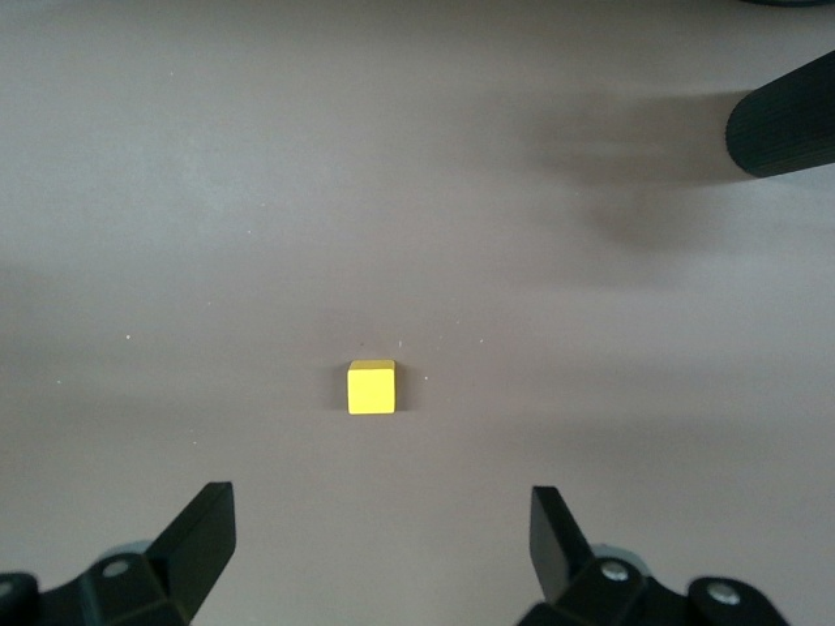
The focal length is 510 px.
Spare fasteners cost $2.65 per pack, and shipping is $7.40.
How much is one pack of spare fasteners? $2.65 per pack
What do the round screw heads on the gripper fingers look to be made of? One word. Metal
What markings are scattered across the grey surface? Tiny pale specks
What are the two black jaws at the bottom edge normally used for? They are used to grip and pick up objects.
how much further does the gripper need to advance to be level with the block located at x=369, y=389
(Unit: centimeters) 37.3 centimetres
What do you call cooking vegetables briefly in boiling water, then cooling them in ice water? Blanching
